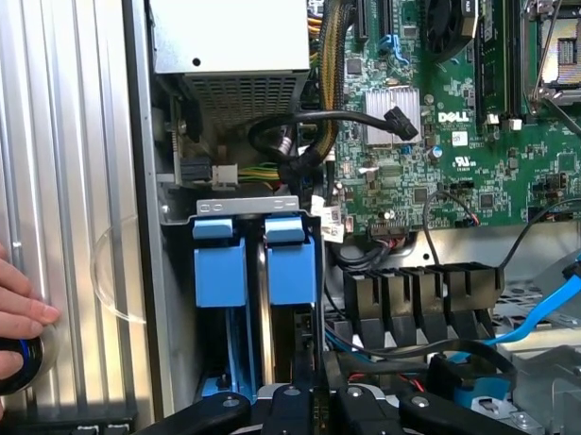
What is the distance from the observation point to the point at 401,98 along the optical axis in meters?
0.296

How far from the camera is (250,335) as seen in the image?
19.6cm

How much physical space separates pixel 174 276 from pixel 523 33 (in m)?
0.335

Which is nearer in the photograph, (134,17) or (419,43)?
(134,17)

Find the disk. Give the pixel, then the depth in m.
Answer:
(291, 266), 0.156 m

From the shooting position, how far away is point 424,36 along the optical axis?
0.302 metres

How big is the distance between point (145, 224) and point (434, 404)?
0.116 m

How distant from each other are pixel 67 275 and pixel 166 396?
8.47 inches

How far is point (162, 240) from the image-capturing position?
0.483 ft

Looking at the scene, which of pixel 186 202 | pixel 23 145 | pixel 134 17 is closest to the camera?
pixel 134 17

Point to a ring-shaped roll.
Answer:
(30, 362)

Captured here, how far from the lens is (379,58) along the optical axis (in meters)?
0.300

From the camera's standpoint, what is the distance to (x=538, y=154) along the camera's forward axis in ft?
1.038

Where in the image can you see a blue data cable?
(552, 304)

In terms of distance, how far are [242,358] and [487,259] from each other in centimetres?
24.5

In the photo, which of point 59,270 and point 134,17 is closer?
point 134,17

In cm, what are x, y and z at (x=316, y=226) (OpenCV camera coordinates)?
(1.2, 0.4, 16.3)

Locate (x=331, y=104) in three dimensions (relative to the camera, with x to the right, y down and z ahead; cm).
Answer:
(2.4, -6.7, 22.1)

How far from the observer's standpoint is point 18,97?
30.1 centimetres

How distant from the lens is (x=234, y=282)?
0.160m
